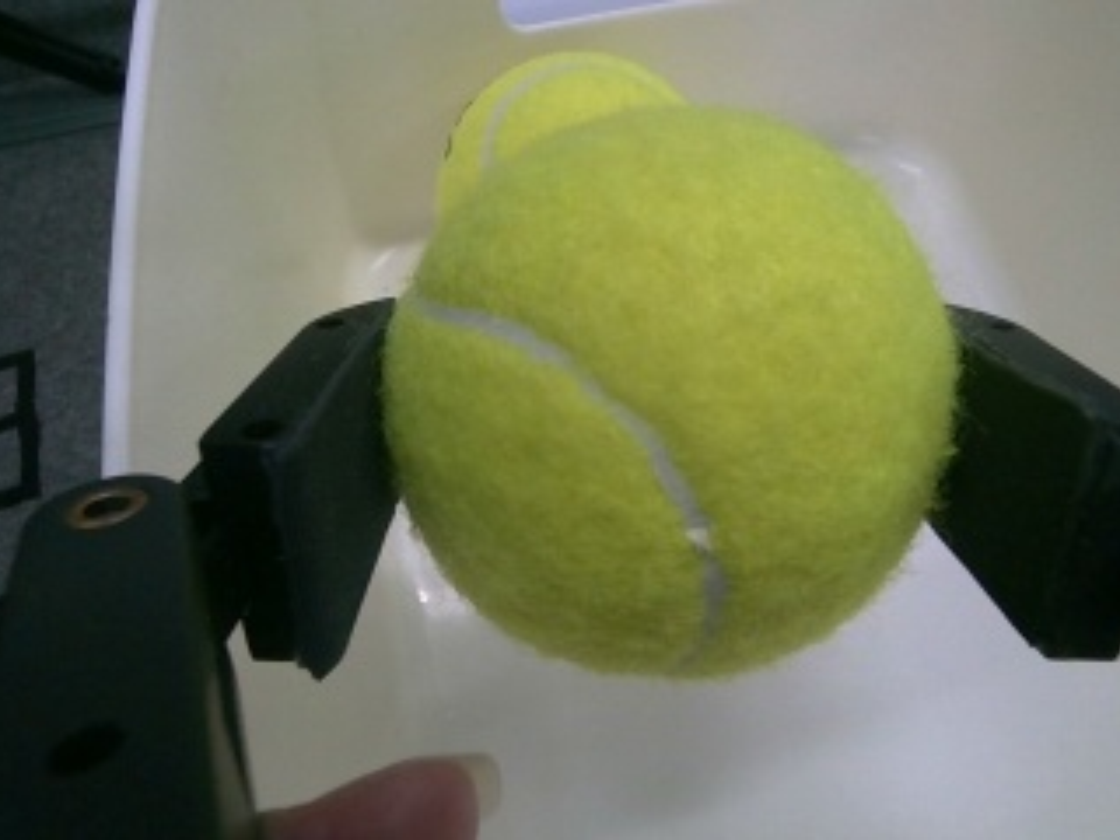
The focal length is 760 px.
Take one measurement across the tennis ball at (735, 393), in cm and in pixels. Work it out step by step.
Actual size ~ 6.7 cm
Edges: (386, 393), (953, 393)
Apparent size = 953 - 386 = 567 px
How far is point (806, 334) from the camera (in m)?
0.077
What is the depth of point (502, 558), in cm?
8.5
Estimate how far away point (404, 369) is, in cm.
9.0
